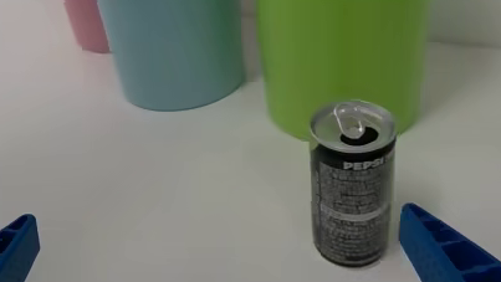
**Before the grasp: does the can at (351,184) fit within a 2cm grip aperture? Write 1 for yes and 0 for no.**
0

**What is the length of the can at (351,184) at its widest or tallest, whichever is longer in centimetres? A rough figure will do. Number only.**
11

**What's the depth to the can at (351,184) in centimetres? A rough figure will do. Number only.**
29

